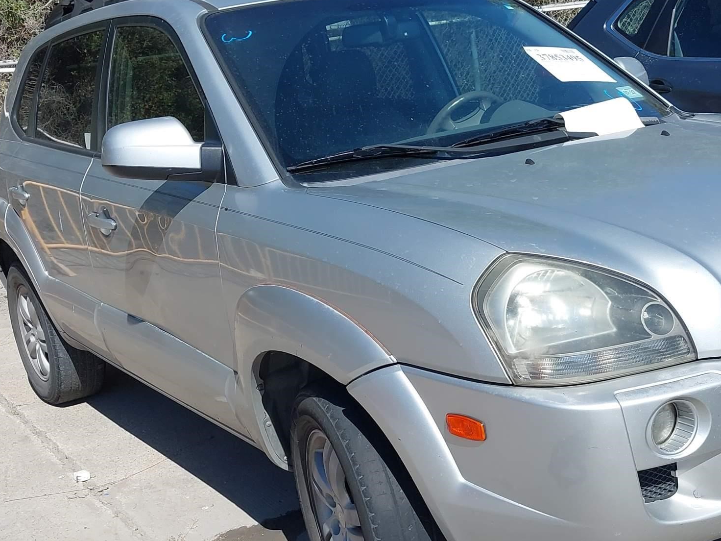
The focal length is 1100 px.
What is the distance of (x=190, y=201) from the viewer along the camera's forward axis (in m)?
3.55

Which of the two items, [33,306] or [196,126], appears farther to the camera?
[33,306]

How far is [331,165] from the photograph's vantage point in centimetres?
331

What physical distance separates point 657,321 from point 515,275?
35 cm

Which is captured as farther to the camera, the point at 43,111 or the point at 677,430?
the point at 43,111

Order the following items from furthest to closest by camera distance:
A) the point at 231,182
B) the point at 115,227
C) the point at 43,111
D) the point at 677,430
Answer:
1. the point at 43,111
2. the point at 115,227
3. the point at 231,182
4. the point at 677,430

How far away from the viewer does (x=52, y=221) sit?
186 inches

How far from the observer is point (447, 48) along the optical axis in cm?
385

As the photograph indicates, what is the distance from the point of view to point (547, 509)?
2.48 m

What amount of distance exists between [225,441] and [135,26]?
1808 mm

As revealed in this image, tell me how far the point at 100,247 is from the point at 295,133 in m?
1.21

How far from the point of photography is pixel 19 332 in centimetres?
573

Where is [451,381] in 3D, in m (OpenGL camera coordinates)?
(0.21, -0.26, -2.55)

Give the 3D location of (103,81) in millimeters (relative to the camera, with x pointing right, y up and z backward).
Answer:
(-994, 732, -4380)

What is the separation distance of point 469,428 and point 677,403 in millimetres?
480

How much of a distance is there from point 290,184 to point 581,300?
1042mm

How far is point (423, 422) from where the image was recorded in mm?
2623

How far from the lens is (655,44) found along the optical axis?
625cm

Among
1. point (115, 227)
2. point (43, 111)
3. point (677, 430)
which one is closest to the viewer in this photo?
point (677, 430)

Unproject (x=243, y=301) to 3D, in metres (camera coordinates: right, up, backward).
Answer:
(-0.34, -0.09, -3.26)

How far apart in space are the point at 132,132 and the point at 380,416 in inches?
49.4

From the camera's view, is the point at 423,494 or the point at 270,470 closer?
the point at 423,494

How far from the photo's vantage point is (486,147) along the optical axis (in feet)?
11.1
